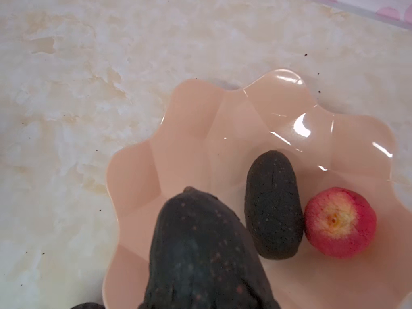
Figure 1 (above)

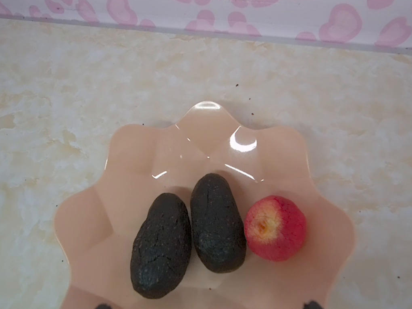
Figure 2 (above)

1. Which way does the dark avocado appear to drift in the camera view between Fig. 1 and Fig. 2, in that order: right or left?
left
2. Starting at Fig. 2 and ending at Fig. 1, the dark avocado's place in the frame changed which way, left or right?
right
